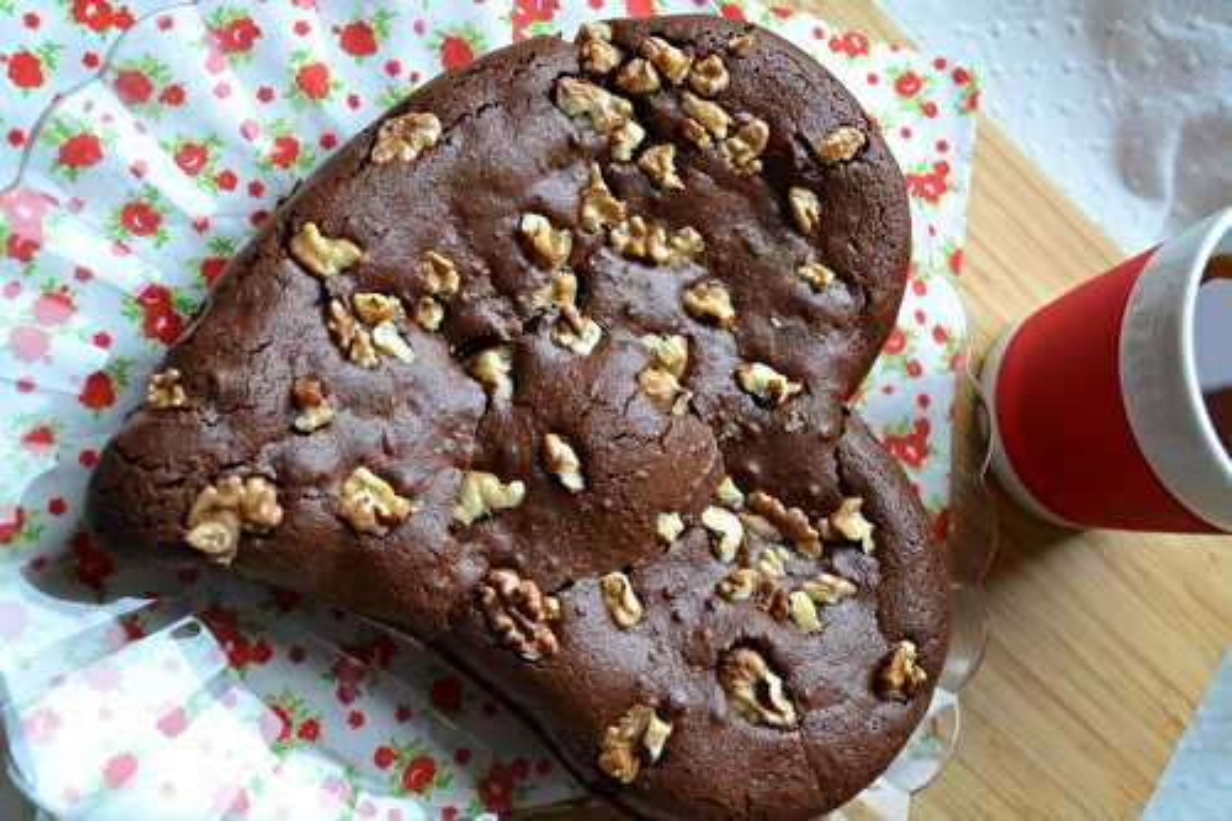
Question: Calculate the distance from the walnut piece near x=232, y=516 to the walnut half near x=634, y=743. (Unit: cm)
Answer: 12.3 centimeters

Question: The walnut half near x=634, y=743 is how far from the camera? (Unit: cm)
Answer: 53.5 centimeters

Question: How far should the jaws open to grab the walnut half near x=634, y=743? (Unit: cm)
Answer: 1.6 centimeters

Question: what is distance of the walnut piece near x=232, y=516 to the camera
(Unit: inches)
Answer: 20.0 inches

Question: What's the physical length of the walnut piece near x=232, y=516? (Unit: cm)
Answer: 2.6 centimeters

